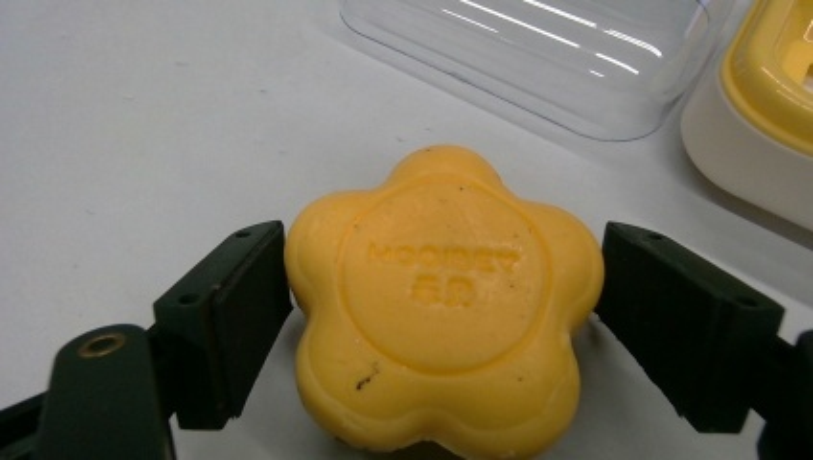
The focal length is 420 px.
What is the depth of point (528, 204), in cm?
8.3
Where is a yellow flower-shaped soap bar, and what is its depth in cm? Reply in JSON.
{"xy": [447, 271], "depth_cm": 7.4}
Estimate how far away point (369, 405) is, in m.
0.067
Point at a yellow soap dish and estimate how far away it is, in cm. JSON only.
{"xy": [746, 125], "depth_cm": 9.8}
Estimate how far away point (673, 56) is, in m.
0.149
